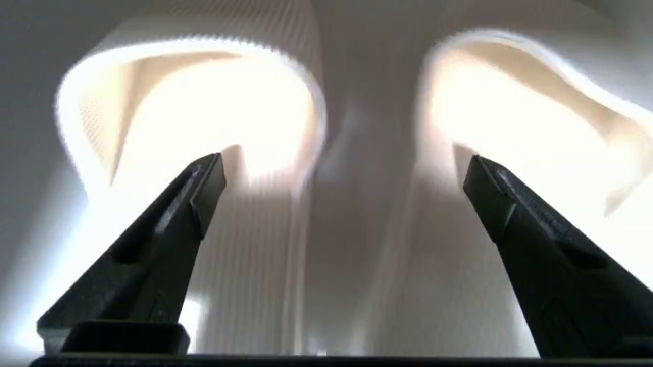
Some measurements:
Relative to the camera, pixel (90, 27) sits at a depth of 186 millimetres.
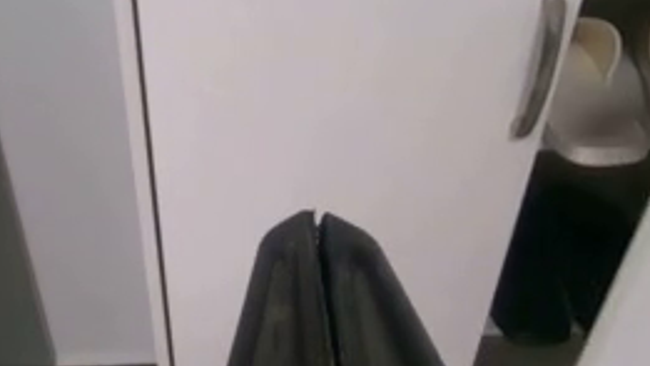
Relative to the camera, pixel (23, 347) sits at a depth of 857 millimetres.
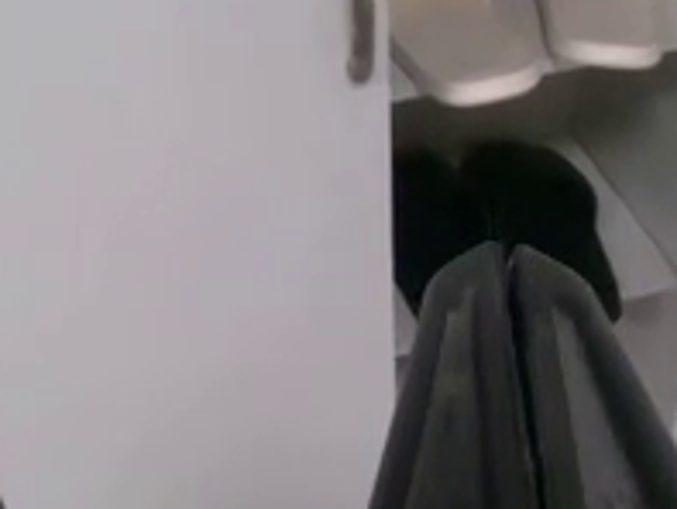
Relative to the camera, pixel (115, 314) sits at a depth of 586 millimetres.
